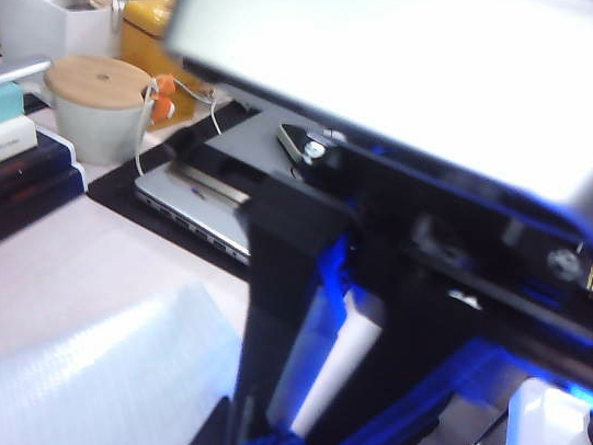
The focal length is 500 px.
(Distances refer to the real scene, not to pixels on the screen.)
Q1. Measure the straight-line distance from the spot at pixel (65, 299) to the spot at pixel (287, 26). Reply in plain English.
A1. 36.8 centimeters or so.

Q2. How much further from the lens than the spot at pixel (114, 419) is the spot at pixel (82, 272)? Reply in plain English.
A2. Roughly 8.4 centimeters farther from the camera.

Q3. Quick one: depth of the spot at pixel (287, 26)? Reply in plain English.
A3. Depth: 6.4 centimeters.

Q4. Which is the far one, the spot at pixel (327, 429) or the spot at pixel (65, 299)? Reply in plain English.
A4. The spot at pixel (65, 299) is further away.

Q5. What is the depth value of the spot at pixel (135, 363)? Reply in plain English.
A5. Looks like 35.3 centimeters.

